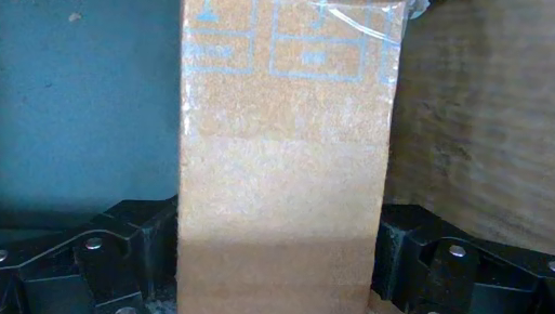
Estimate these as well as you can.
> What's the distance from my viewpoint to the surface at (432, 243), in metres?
Looks like 0.119 m.
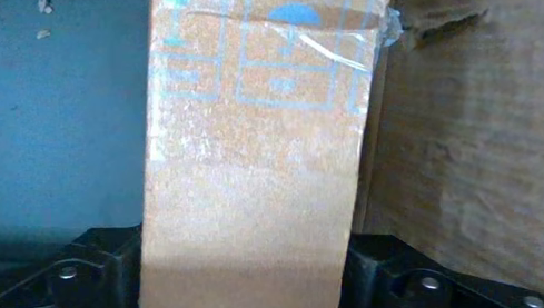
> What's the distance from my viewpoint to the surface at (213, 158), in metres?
Looks like 0.116 m.
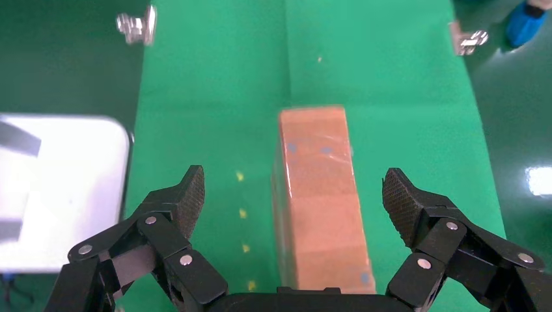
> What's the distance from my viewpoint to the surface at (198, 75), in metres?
Looks like 0.472 m.
